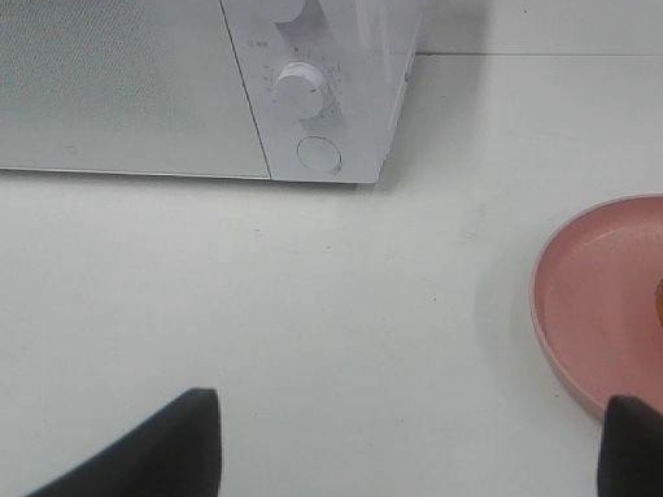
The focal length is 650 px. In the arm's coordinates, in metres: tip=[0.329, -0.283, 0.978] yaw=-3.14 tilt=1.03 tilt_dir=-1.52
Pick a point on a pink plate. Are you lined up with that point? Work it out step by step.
Pink plate: pixel (597, 308)
Going straight down, the gripper lands: below the picture
Gap right in the picture ~ 0.109 m
Gap up in the picture ~ 0.201 m
Picture right, in the arm's axes = (cos(yaw), sin(yaw)) = (cos(-3.14), sin(-3.14)) = (-1.000, -0.002)
Picture up, in the arm's axes = (-sin(yaw), cos(yaw)) = (0.002, -1.000)
Move = gap right * picture right + gap up * picture up = 0.109 * (-1.000, -0.002) + 0.201 * (0.002, -1.000) = (-0.109, -0.201) m
Goal = tip + move = (0.329, -0.283) + (-0.109, -0.201) = (0.220, -0.484) m
Distance to move = sqrt((-0.109)**2 + (-0.201)**2) = 0.229 m
Lined up (within 0.02 m)? 0.229 >= 0.02, so no
